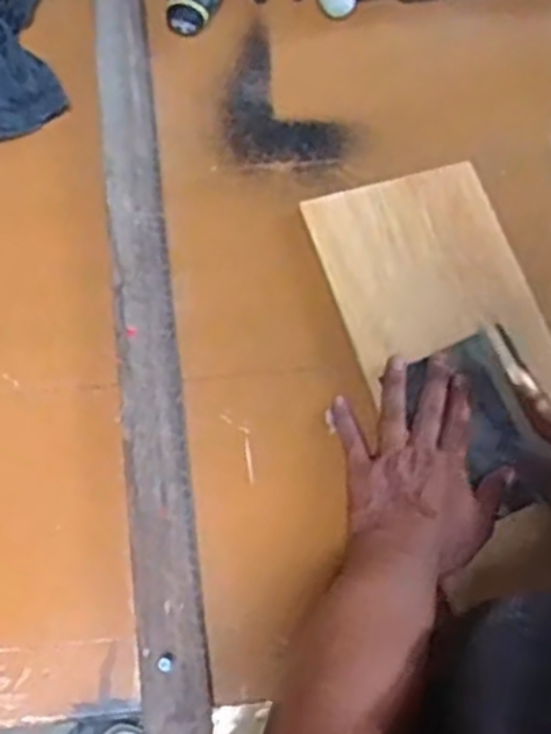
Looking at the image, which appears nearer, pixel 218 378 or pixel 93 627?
pixel 93 627

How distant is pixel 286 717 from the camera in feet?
1.171

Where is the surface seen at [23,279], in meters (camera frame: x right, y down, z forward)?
(-0.204, -0.070, 0.704)

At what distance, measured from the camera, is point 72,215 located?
0.728 metres

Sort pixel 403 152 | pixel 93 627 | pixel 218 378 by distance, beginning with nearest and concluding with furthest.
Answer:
pixel 93 627, pixel 218 378, pixel 403 152

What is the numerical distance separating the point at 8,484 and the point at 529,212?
48.7cm

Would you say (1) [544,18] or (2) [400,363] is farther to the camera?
(1) [544,18]

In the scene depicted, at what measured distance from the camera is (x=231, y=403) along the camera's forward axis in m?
0.697

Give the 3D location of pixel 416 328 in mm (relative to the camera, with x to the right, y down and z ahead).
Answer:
(113, -30, 731)

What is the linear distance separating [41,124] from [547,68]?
47.0cm

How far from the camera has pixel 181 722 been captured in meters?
0.581

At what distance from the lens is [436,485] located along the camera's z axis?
0.635 meters

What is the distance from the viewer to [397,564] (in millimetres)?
555

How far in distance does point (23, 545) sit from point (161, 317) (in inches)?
8.26

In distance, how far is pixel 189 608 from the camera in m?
0.616

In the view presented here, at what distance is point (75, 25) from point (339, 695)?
0.643 meters

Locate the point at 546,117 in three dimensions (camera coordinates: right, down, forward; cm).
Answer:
(24.8, -22.9, 86.6)

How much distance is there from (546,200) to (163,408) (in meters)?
0.377

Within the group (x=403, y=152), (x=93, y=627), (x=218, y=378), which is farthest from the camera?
(x=403, y=152)

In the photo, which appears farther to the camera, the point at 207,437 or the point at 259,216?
the point at 259,216

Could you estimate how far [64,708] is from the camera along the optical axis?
0.595 metres

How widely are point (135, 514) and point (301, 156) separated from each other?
0.353 m

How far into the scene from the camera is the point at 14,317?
69.9 centimetres
